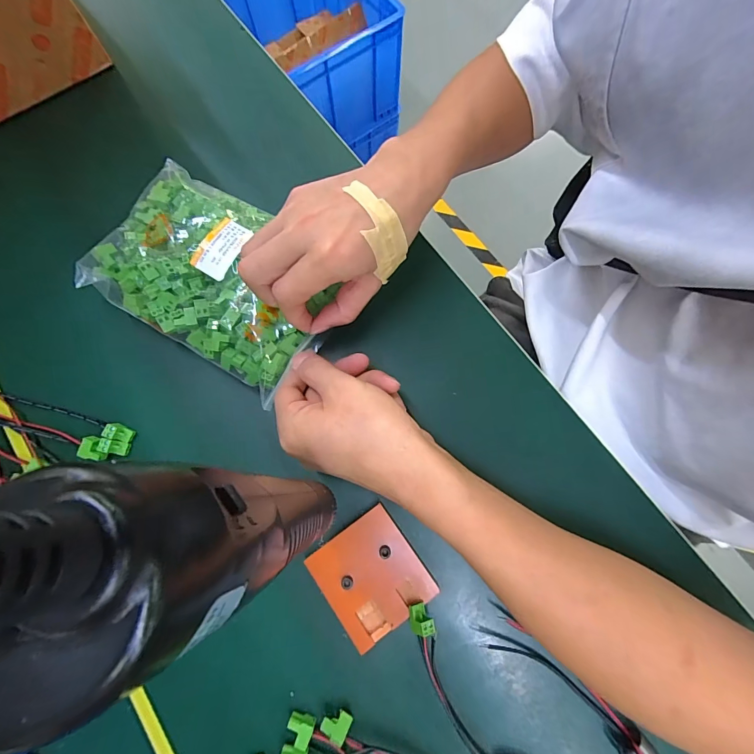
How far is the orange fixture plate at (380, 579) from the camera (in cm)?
28.5
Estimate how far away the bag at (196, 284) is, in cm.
31.6
